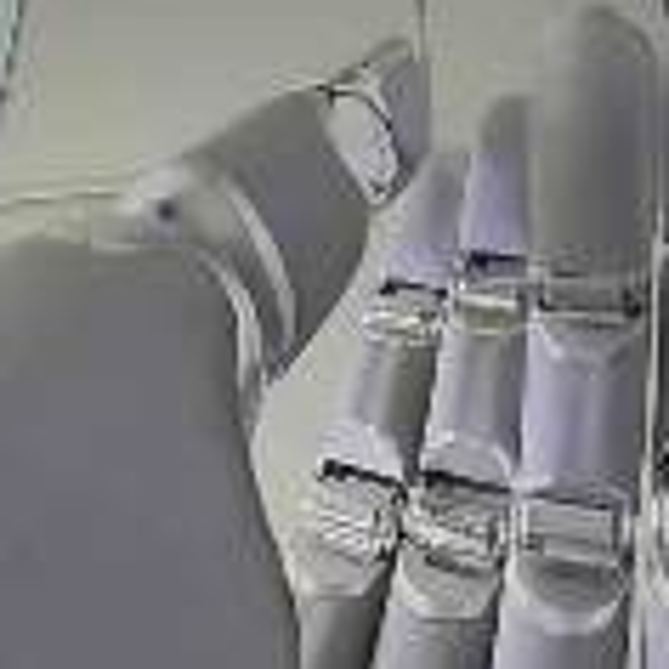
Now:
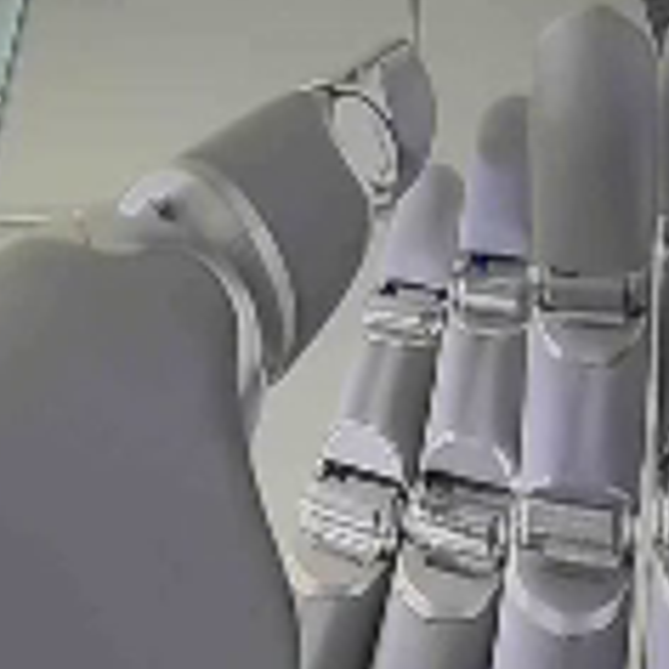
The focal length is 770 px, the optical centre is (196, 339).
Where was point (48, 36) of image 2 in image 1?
[50, 14]
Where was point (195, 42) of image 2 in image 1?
[197, 14]
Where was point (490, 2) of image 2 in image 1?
out of view
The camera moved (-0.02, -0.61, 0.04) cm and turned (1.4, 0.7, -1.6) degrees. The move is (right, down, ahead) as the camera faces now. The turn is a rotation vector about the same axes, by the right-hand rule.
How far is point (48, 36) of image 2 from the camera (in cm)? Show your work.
Match in image 1: (50, 14)
Lens distortion: too large to triangulate
Depth: about 144.1 cm
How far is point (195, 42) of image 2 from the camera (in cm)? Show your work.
Match in image 1: (197, 14)
Lens distortion: too large to triangulate
Depth: about 132.1 cm
